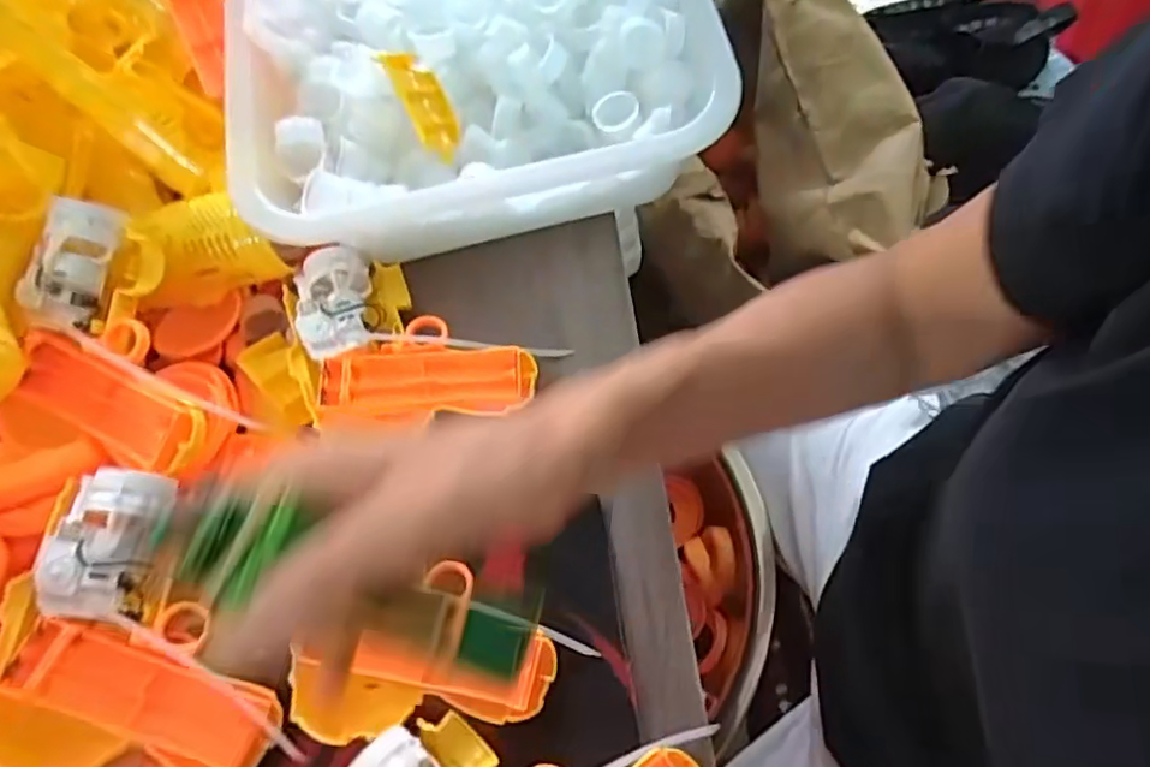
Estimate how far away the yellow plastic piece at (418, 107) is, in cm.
45.1
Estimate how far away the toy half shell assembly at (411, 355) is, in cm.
43.0
